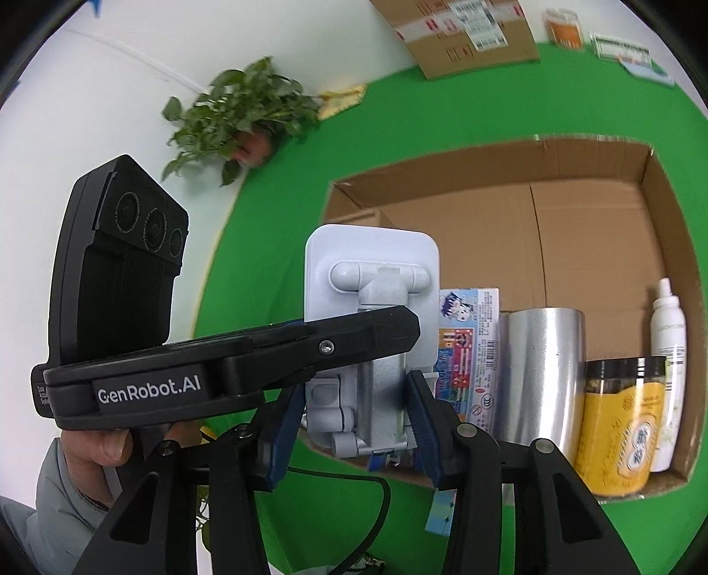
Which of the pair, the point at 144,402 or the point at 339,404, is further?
the point at 339,404

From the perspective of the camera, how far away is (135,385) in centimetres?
5.6

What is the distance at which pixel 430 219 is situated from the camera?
1.219 ft

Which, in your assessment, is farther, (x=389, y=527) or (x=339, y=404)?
(x=389, y=527)

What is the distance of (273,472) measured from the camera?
6.4 centimetres

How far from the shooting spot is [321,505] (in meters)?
0.337

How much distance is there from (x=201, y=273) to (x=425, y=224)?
0.767 m

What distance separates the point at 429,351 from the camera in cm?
12.2

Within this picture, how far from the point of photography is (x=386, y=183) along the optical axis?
387 millimetres

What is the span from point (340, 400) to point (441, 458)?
0.057 metres

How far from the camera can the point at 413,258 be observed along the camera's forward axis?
12.1cm

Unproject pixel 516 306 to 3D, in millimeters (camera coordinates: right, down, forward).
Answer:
(188, -2, 274)

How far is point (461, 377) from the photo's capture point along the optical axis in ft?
0.872

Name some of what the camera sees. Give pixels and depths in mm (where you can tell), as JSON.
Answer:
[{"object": "grey stand", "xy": [372, 283], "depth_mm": 109}, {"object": "pastel cube", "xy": [443, 509]}, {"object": "white bottle", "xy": [668, 354]}, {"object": "yellow jar", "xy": [620, 425]}, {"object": "silver cylinder", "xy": [540, 372]}]

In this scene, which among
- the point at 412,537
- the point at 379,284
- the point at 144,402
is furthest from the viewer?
the point at 412,537

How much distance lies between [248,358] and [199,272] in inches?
35.68

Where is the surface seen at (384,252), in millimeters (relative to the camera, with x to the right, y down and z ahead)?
(14, -24, 119)

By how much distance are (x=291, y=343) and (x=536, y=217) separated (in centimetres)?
34.8
